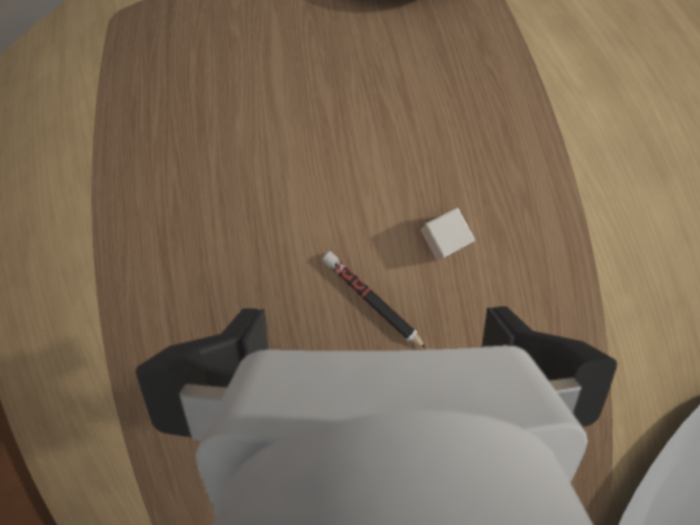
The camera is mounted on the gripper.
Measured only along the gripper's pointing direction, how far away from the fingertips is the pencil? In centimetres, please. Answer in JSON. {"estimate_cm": 9.0}
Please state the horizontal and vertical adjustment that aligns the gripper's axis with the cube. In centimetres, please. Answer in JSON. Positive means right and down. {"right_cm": 4.7, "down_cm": -2.1}
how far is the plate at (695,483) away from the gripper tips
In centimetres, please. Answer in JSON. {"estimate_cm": 37.8}
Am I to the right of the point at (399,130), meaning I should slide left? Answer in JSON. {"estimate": false}
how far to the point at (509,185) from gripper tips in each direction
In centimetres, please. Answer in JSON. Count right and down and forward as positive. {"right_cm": 10.0, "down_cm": -4.9, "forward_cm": 12.4}
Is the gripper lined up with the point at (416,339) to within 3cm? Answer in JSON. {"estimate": false}
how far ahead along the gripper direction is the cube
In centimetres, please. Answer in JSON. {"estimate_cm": 8.9}
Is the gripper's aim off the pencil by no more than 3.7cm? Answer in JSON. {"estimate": true}
